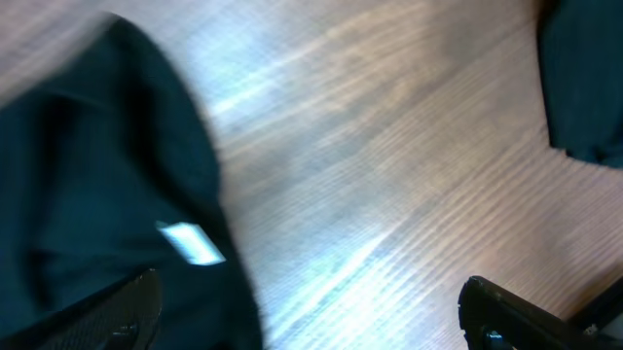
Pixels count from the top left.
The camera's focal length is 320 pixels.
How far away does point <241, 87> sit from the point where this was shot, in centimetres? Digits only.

23.1

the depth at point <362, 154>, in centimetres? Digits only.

25.8

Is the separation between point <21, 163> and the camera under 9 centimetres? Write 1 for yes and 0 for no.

0

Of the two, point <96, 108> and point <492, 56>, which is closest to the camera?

point <96, 108>

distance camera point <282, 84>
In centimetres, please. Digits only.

23.7

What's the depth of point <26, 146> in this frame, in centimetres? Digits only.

20.2

